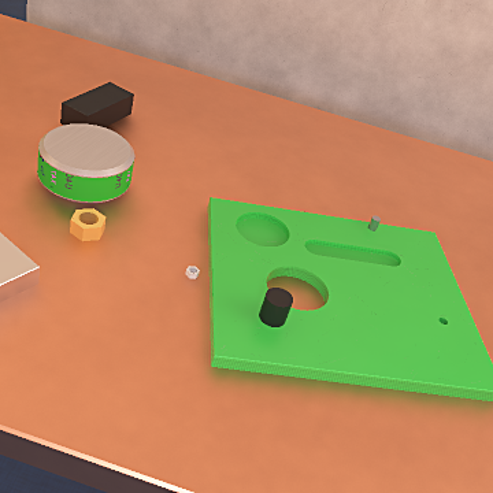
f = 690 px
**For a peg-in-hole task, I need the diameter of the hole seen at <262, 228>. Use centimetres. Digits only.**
4.9

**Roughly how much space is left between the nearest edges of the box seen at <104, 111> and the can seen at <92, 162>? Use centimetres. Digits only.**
3.0

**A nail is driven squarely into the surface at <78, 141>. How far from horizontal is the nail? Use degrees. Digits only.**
90

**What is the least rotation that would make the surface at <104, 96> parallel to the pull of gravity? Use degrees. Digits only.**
90

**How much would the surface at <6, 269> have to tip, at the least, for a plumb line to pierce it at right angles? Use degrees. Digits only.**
0

